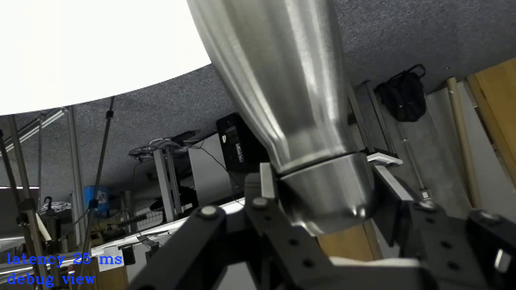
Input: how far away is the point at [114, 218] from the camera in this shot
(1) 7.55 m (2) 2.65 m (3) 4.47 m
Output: 3
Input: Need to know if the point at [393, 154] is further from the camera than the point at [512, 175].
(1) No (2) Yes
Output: 1
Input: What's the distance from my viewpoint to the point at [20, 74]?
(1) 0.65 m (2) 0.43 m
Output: 2
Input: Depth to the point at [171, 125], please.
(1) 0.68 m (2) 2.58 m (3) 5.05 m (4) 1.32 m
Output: 2
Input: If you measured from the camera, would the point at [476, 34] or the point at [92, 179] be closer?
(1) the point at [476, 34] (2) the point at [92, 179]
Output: 1
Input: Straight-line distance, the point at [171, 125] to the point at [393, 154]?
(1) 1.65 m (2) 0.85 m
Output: 1
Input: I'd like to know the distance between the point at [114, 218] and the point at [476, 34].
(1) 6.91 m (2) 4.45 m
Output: 2
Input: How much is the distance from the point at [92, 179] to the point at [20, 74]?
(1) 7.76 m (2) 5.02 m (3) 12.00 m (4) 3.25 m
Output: 4
